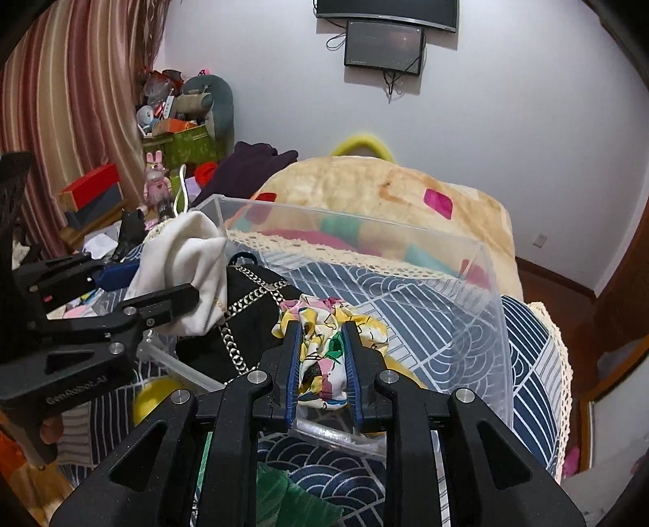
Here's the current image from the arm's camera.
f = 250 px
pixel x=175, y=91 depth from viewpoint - 123.3 cm.
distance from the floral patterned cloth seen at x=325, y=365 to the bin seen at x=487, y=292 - 11.8 cm.
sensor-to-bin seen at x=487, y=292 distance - 14.0 cm.
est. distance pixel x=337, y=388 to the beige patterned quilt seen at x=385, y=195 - 55.4 cm.
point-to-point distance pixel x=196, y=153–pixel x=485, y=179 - 173.2 cm.
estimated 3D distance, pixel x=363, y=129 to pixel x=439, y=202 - 90.3 cm.
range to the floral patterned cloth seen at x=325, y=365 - 10.8 cm.
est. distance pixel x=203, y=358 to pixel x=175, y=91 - 195.5 cm.
